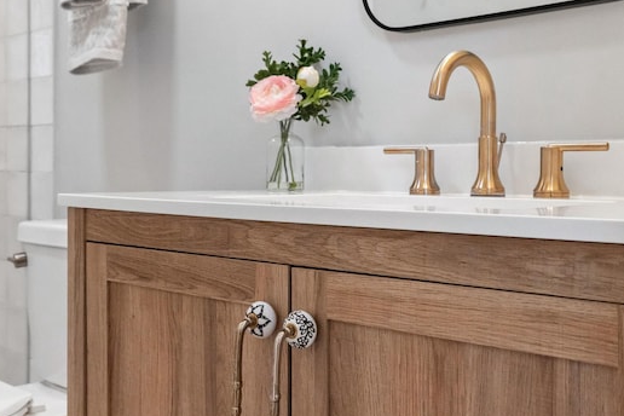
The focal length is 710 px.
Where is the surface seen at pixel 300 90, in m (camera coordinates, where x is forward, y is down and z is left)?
(1.28, -0.21, 0.02)

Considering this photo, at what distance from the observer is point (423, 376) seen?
69 cm

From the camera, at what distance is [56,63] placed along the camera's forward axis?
6.73 ft

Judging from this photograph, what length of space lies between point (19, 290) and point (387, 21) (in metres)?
1.37

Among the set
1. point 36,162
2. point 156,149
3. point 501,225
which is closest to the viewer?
point 501,225

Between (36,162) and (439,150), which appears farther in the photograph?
(36,162)

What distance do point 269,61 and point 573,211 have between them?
2.45 ft

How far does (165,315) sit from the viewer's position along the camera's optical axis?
94 centimetres

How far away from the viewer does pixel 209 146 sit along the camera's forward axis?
159cm

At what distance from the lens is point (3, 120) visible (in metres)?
2.16

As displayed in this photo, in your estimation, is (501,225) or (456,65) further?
(456,65)

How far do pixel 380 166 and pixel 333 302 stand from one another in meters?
0.54

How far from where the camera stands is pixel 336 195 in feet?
3.94

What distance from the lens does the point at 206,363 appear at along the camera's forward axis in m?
0.89

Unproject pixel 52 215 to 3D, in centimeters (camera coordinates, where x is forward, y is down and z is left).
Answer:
(205, 2, 75)

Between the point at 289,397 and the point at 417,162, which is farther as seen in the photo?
the point at 417,162

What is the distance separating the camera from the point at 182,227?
0.93m

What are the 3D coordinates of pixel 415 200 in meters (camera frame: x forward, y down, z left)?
(1.07, -0.01, -0.16)

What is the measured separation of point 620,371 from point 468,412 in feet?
0.48

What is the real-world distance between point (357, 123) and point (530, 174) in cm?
36

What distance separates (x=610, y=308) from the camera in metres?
0.58

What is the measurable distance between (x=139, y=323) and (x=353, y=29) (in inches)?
27.0

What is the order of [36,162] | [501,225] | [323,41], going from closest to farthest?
[501,225] → [323,41] → [36,162]
